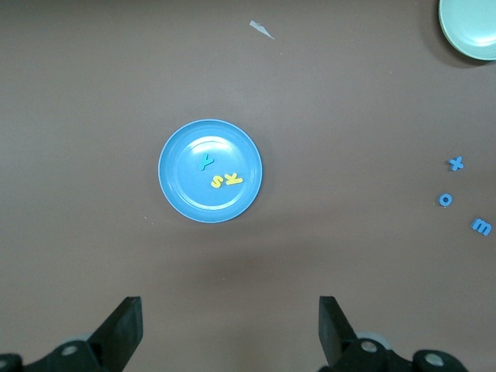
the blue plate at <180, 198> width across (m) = 0.198
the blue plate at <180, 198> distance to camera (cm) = 58.8
